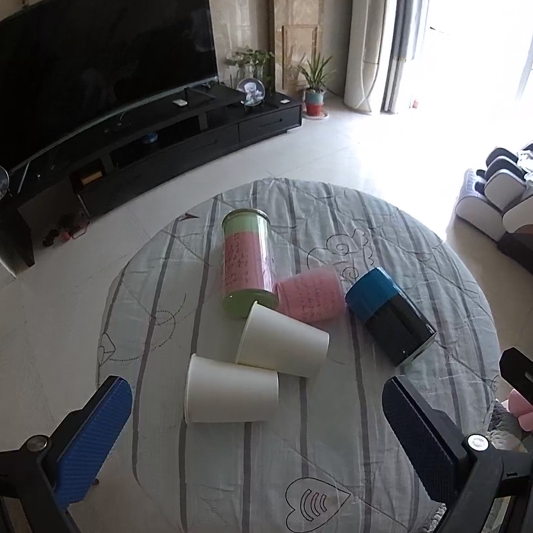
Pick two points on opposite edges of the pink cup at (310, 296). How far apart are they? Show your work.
Physical size ~ 7.3 cm
Opposite edges: (278, 305), (341, 288)
Size in pixels = sqrt((341 - 278)**2 + (305 - 288)**2) = 65 px
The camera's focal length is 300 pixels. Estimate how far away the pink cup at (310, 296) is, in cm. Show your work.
Depth = focal length * physical size / size in pixels = 300 * 7.3 / 65 = 33.7 cm
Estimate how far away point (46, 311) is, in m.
1.21
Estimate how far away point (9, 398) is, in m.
0.96
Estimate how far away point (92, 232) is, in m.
1.46
